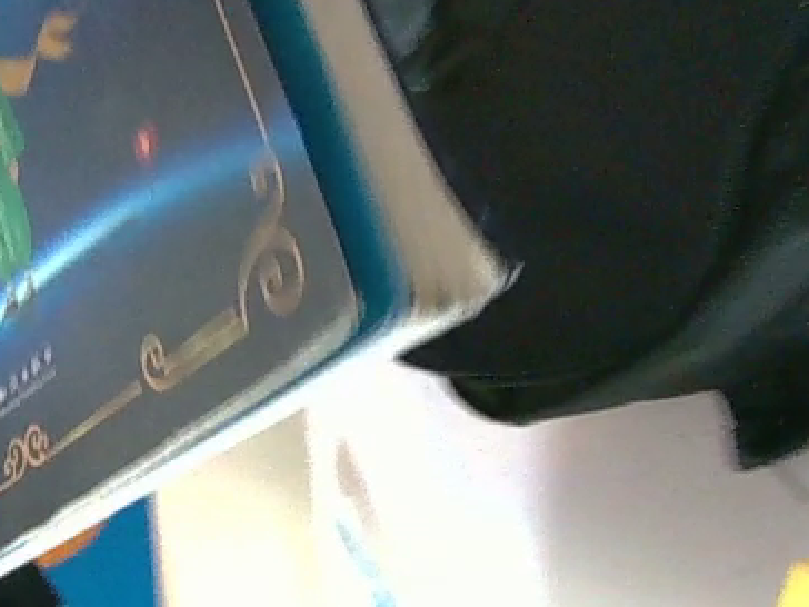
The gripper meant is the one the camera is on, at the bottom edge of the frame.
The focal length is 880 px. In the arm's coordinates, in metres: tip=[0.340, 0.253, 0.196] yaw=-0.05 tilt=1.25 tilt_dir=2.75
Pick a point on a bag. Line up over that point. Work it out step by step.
Bag: at (696, 47)
Spot straight below the gripper: right of the picture
Gap right in the picture ≈ -0.123 m
Gap up in the picture ≈ 0.079 m
Picture right, in the arm's axes = (cos(yaw), sin(yaw)) = (cos(-0.05), sin(-0.05)) = (0.999, -0.050)
Picture up, in the arm's axes = (-sin(yaw), cos(yaw)) = (0.050, 0.999)
Move = gap right × picture right + gap up × picture up = -0.123 × (0.999, -0.050) + 0.079 × (0.050, 0.999) = (-0.119, 0.085) m
Target = tip + move = (0.340, 0.253) + (-0.119, 0.085) = (0.221, 0.338) m
Length of the move = √((-0.119)² + 0.085²) = 0.146 m
Already lined up (within 0.02 m)? 0.146 ≥ 0.02, so no
